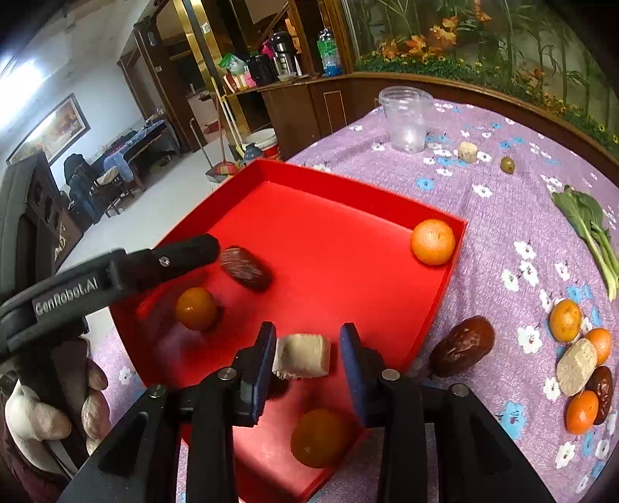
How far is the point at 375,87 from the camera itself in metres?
0.972

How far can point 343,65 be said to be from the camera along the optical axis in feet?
3.165

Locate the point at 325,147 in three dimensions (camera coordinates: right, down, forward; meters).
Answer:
(0.029, -0.178, 0.322)

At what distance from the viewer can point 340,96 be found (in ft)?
3.652

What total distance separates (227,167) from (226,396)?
2259 mm

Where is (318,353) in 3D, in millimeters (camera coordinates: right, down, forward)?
(7, 48, 127)

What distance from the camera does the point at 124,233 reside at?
80.29 inches

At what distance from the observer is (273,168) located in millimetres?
254

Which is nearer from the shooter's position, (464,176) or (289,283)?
(289,283)

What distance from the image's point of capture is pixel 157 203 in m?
2.193

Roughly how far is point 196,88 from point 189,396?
510.8 centimetres

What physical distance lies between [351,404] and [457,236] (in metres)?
0.144

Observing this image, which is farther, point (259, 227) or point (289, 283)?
point (259, 227)

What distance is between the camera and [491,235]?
174 millimetres

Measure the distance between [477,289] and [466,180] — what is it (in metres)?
0.156

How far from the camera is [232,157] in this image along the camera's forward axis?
2.076m

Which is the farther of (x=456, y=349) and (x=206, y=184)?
(x=206, y=184)
